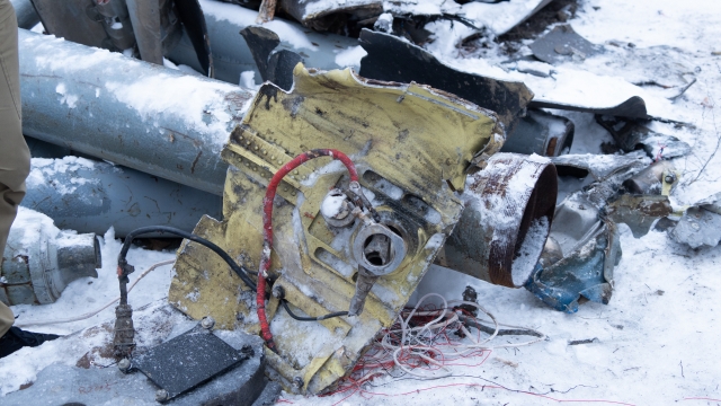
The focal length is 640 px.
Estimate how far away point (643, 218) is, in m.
3.090
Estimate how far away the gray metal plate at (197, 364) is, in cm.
213.9
